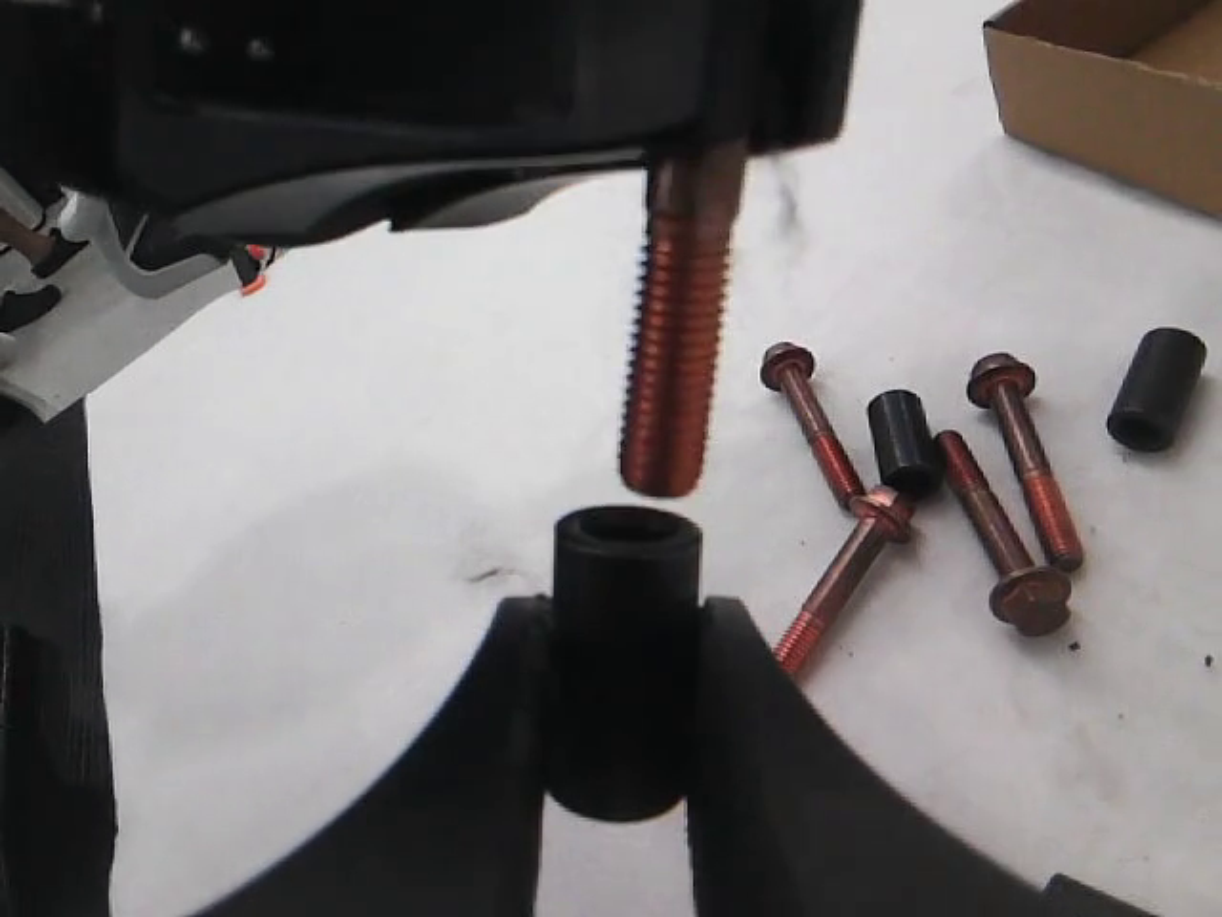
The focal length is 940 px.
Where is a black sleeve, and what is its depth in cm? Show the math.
Position in the image: (627, 572)
Opposite edges: (617, 822), (628, 507)
Size in the image = √((628 − 617)² + (822 − 507)²) = 315 px
Real size ≈ 3.8 cm
Depth = focal length × real size ÷ size in the image = 940 × 3.8 ÷ 315 = 11.3 cm
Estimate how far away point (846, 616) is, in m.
0.273
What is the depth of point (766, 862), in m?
0.081
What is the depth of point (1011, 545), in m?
0.257
